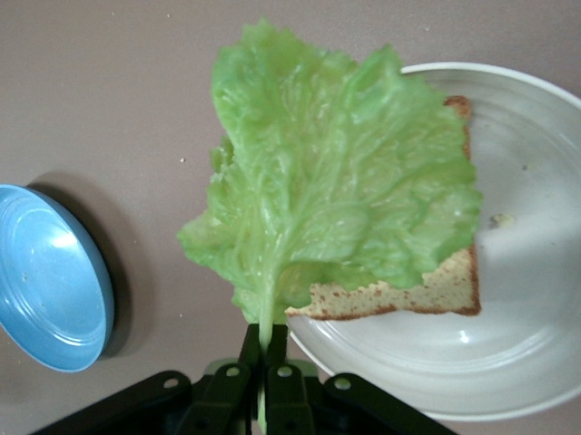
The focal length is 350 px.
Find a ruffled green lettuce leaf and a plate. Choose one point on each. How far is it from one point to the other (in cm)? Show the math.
Ruffled green lettuce leaf: pixel (337, 181), depth: about 13.7 cm
Plate: pixel (527, 344), depth: about 19.5 cm
Difference across the image: about 14.3 cm
Depth difference = 19.5 - 13.7 = 5.8 cm
Distance = sqrt(difference across the image^2 + depth difference^2) = sqrt(14.3^2 + 5.8^2) = 15.4 cm
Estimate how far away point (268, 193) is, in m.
0.141
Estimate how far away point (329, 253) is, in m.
0.143
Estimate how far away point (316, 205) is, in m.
0.140
